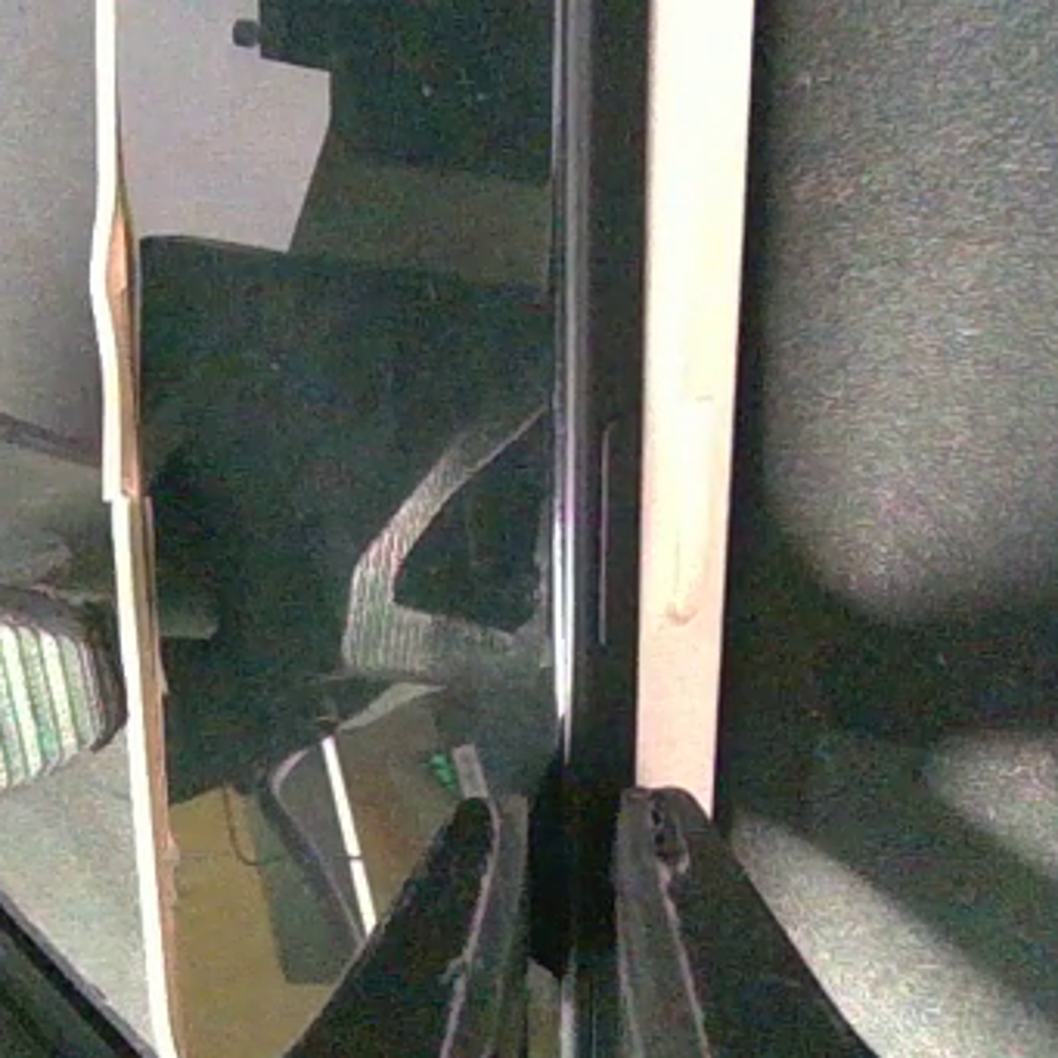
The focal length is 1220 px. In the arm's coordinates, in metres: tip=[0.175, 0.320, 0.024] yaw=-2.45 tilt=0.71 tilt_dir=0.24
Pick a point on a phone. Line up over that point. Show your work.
Phone: pixel (417, 566)
Where the gripper would land: (575, 854)
Error right in the image: about -0.016 m
Error up in the image: about 0.021 m
Image right, in the arm's axes = (cos(yaw), sin(yaw)) = (cos(-2.45), sin(-2.45)) = (-0.770, -0.638)
Image up, in the arm's axes = (-sin(yaw), cos(yaw)) = (0.638, -0.770)
Move = error right * image right + error up * image up = -0.016 * (-0.770, -0.638) + 0.021 * (0.638, -0.770) = (0.026, -0.006) m
Goal = tip + move = (0.175, 0.320) + (0.026, -0.006) = (0.201, 0.314) m
Distance to move = sqrt(0.026^2 + (-0.006)^2) = 0.027 m
Already lined up (within 0.02 m)? 0.027 >= 0.02, so no
